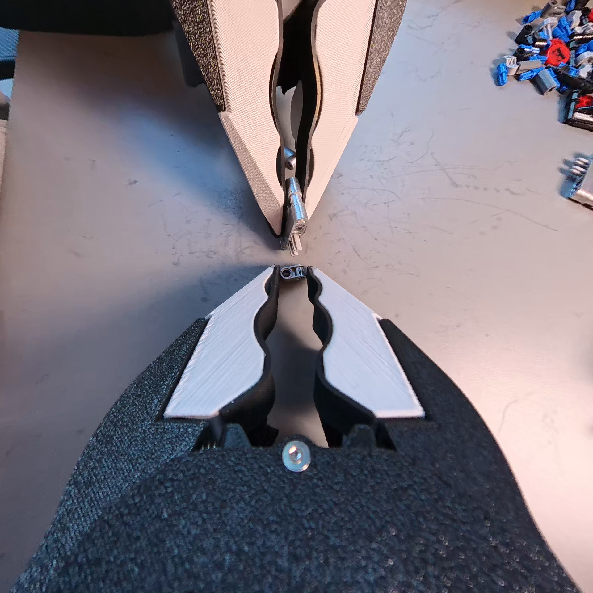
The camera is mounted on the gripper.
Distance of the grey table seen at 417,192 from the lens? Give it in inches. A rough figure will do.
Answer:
7
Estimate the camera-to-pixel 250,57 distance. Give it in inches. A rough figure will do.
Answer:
4
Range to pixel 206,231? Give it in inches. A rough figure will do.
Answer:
6
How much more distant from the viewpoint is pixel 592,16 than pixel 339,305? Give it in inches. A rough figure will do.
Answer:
4
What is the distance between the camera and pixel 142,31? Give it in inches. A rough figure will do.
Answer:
8
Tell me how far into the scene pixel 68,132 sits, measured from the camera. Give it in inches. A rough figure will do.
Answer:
7
